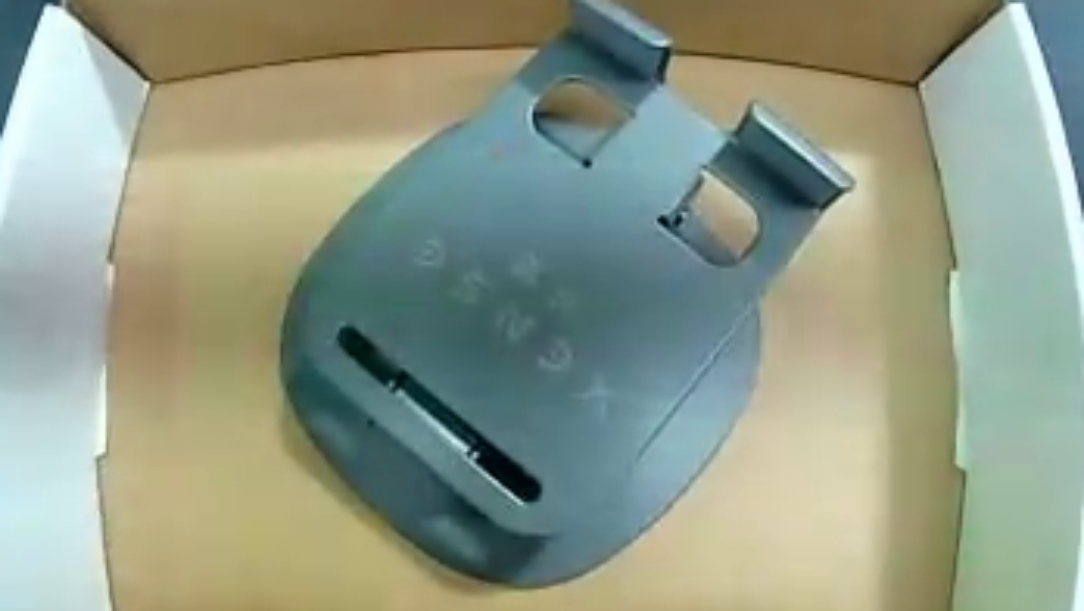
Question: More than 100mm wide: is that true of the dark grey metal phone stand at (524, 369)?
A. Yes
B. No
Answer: B

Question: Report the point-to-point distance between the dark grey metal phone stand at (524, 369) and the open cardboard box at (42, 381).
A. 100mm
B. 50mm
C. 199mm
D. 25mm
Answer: A

